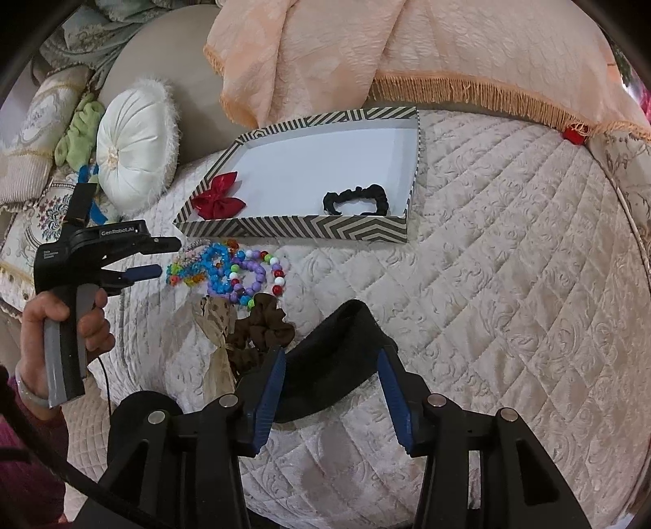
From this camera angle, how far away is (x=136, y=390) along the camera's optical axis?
25.0 centimetres

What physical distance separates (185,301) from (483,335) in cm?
31.4

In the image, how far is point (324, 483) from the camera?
0.470ft

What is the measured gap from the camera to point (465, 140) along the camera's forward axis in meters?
0.259

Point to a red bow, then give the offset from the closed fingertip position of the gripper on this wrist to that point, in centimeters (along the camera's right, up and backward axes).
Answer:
(217, 197), offset (-16.4, 17.2, -19.9)

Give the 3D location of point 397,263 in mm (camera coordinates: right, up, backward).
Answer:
(60, 22, -210)

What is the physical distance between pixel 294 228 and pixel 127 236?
6.57 inches

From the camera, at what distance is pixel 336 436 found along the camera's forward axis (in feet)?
0.518

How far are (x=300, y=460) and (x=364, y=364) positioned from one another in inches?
3.69

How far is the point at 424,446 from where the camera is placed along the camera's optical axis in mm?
63

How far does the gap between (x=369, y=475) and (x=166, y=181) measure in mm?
660

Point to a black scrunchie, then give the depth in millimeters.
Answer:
(358, 198), 258 millimeters

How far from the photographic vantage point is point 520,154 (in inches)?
8.77

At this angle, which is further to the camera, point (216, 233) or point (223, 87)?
point (223, 87)

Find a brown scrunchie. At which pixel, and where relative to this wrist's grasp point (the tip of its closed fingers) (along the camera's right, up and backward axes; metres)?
[261,330], offset (-0.051, 0.005, -0.056)

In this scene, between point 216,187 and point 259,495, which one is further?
point 216,187

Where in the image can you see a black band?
(338, 357)

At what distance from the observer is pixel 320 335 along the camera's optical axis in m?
0.147

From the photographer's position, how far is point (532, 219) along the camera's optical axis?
7.14 inches

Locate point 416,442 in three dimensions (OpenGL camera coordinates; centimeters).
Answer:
(2.7, -4.7, -6.4)

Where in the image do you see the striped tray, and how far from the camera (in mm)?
(285, 230), 250 mm

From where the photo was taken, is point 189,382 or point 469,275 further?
point 189,382
